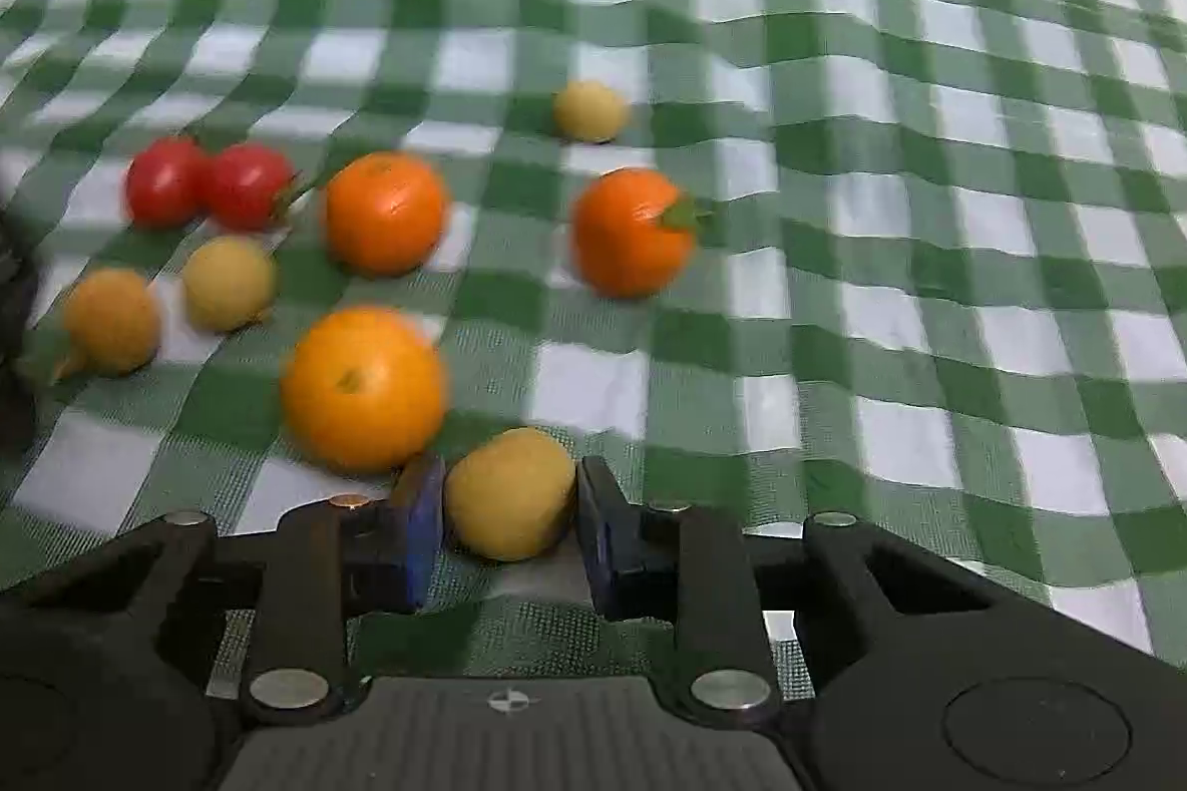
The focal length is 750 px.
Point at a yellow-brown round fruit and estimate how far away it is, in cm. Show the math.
Location: (588, 110)
Edge pixels: (554, 111), (627, 111)
Span in the image = 627 - 554 = 73 px
True span: about 2.9 cm
Depth = focal length * true span / span in the image = 750 * 2.9 / 73 = 29.8 cm
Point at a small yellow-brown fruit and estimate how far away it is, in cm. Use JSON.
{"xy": [227, 282], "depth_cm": 20.0}
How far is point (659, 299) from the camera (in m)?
0.23
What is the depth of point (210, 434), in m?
0.18
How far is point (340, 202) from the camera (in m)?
0.22
